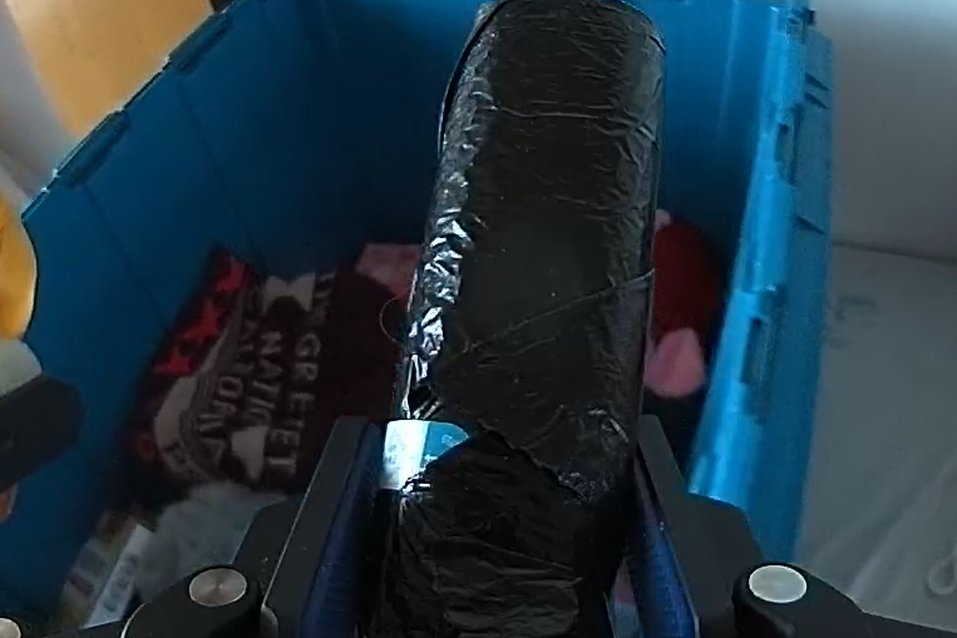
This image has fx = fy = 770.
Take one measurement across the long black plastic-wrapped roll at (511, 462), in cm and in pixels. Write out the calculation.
Real span ≈ 3.3 cm
Edge pixels: (389, 442), (629, 482)
Span in the image = √((629 − 389)² + (482 − 442)²) = 243 px
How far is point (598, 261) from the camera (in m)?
0.111
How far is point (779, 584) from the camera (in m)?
0.074
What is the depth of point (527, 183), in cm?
11.6
